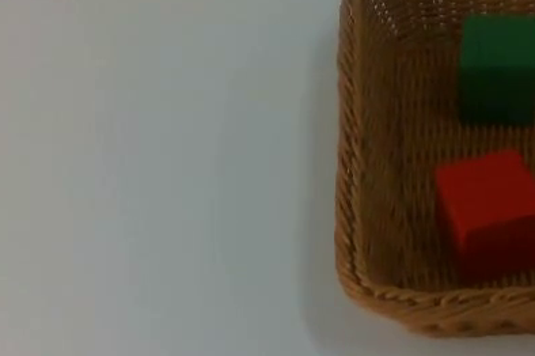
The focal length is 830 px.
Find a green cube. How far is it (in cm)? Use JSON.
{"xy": [499, 63], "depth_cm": 50.9}
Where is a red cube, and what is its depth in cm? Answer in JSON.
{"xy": [493, 207], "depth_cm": 44.1}
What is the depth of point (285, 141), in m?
0.569
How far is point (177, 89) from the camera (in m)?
0.613
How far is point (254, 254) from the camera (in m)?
0.510
